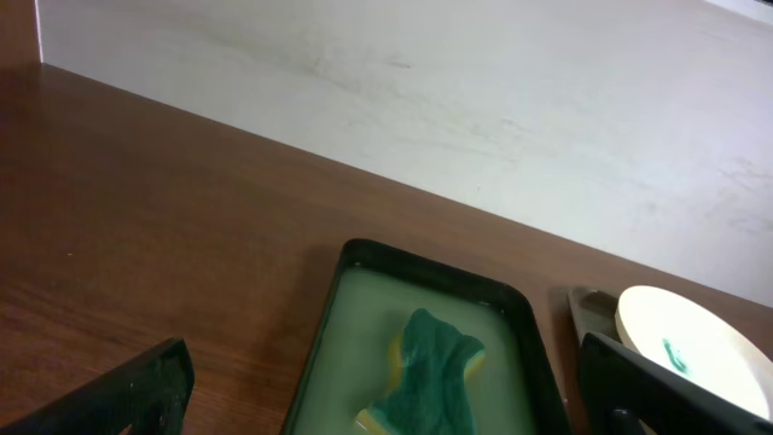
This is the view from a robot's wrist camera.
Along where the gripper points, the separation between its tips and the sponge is 0.150 m.
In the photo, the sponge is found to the right of the gripper.
